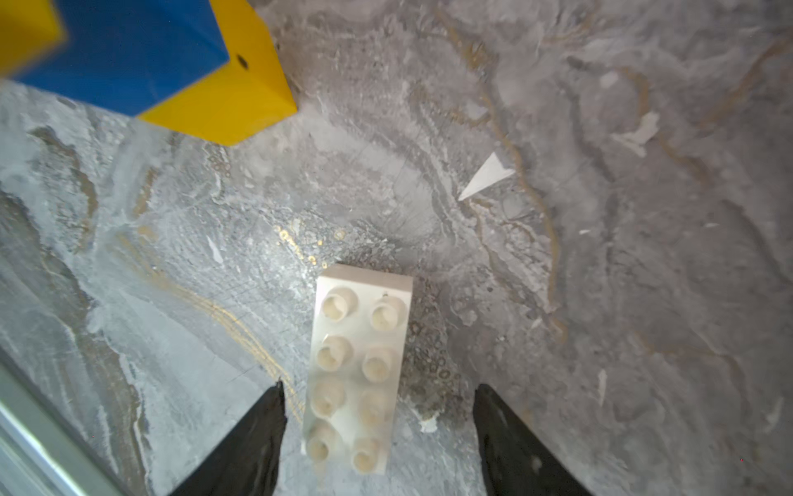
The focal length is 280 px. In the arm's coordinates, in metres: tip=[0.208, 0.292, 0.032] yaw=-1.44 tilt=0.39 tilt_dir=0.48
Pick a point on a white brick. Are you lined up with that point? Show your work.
White brick: pixel (356, 370)
Going straight down, the gripper lands at: (382, 403)
Gap right in the image ≈ -0.009 m
Gap up in the image ≈ 0.011 m
Image right, in the arm's axes = (cos(yaw), sin(yaw)) = (cos(-1.44), sin(-1.44)) = (0.130, -0.991)
Image up, in the arm's axes = (-sin(yaw), cos(yaw)) = (0.991, 0.130)
Move = gap right × image right + gap up × image up = -0.009 × (0.130, -0.991) + 0.011 × (0.991, 0.130) = (0.010, 0.010) m
New position = tip + move = (0.208, 0.292) + (0.010, 0.010) = (0.218, 0.302) m
Length of the move = √(0.010² + 0.010²) = 0.014 m
Lined up (within 0.02 m)? 0.014 < 0.02, so yes
